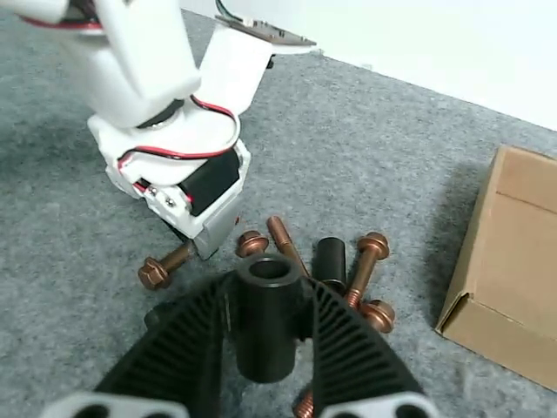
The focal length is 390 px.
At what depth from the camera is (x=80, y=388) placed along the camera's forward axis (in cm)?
18.2

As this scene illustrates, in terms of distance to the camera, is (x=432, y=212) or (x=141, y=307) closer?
(x=141, y=307)

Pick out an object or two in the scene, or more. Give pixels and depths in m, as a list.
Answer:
- black sleeve (270, 334): 0.118 m

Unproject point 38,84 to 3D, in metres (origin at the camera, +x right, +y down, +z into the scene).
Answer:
(-0.226, -0.114, 0.356)

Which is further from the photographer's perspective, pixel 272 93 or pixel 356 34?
pixel 356 34

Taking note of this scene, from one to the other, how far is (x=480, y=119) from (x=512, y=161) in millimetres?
119

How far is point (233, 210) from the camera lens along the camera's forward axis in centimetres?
21.1

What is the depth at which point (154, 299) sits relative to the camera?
0.715 feet

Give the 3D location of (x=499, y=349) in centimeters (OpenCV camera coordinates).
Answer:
(10.6, 7.0, 19.7)

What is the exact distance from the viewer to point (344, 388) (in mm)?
83

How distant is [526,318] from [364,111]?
9.00 inches

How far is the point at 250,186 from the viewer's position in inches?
11.35

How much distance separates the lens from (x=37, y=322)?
20.3cm

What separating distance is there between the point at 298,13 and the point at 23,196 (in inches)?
13.28

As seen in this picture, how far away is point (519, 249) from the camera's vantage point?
0.870 feet

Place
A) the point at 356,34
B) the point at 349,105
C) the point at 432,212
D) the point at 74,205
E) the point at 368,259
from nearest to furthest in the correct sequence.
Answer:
the point at 368,259 → the point at 74,205 → the point at 432,212 → the point at 349,105 → the point at 356,34

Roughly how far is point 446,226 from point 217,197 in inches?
6.74

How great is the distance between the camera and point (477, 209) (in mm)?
258
